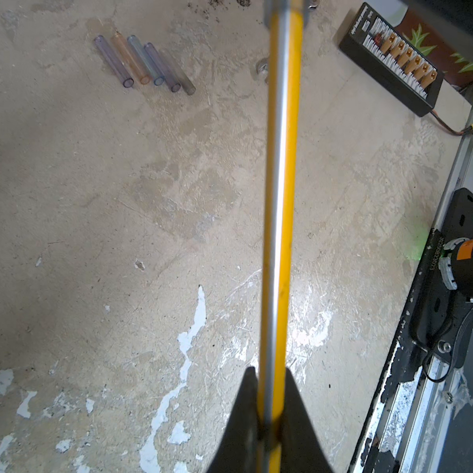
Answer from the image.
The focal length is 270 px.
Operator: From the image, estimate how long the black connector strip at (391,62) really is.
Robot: approximately 5.6 inches
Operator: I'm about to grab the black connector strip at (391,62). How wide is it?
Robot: approximately 2.7 inches
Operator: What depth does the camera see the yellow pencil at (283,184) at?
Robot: approximately 2.4 inches
